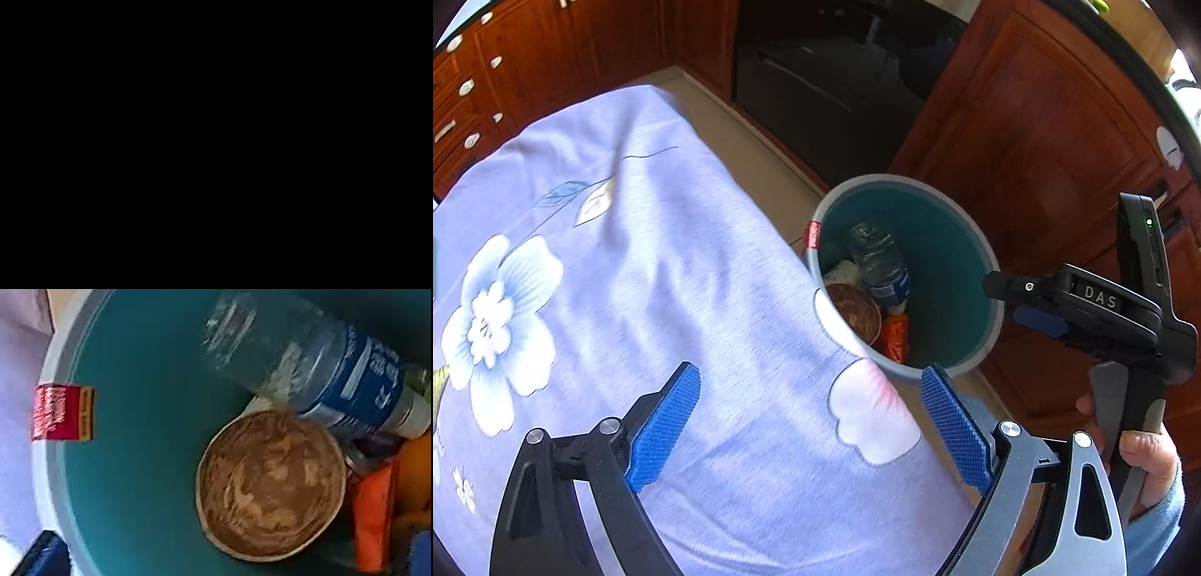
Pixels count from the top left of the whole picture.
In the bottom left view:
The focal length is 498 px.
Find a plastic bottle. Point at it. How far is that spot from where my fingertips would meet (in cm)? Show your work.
Where the fingertips would meet: at (246, 542), depth ≈ 12.9 cm
Plastic bottle: at (314, 361), depth ≈ 27.3 cm
Ahead = object depth - fingertip depth = 27.3 - 12.9 = 14.4 cm
Right of the fingertips ≈ 3.9 cm
Down from the fingertips ≈ -6.1 cm
Total distance = √(ahead² + right² + down²) = √(14.4² + 3.9² + (-6.1)²) = 16.1 cm
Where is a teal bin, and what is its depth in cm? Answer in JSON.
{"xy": [128, 337], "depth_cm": 28.3}
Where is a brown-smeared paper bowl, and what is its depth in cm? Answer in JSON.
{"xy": [272, 485], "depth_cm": 34.5}
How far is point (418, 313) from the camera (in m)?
0.261
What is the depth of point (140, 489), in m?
0.296
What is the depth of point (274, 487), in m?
0.344
